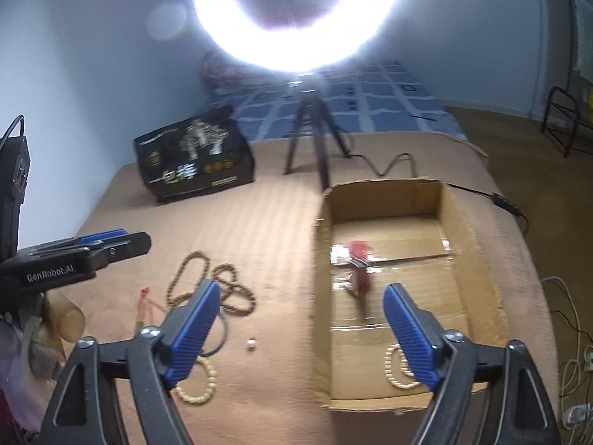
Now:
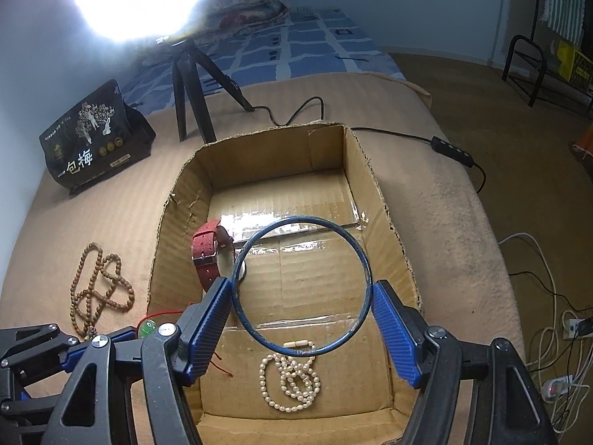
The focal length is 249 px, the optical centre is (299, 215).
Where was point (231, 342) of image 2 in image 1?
[361, 337]
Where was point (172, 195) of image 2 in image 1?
[320, 220]
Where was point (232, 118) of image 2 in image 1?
[334, 161]
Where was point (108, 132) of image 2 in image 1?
[217, 152]
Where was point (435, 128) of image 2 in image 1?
[493, 185]
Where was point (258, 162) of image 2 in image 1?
[376, 202]
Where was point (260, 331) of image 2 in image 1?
[385, 328]
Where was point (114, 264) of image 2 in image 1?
[228, 272]
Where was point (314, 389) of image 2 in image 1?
hidden
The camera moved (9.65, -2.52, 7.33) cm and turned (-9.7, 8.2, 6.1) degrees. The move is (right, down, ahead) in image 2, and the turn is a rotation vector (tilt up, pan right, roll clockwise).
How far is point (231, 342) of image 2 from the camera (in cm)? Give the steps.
Match in image 1: (361, 337)
Lens distortion: too large to triangulate
Depth by eye ≈ 18.1 cm
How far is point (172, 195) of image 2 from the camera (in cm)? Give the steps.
Match in image 1: (320, 220)
Lens distortion: too large to triangulate
Depth by eye ≈ 20.7 cm
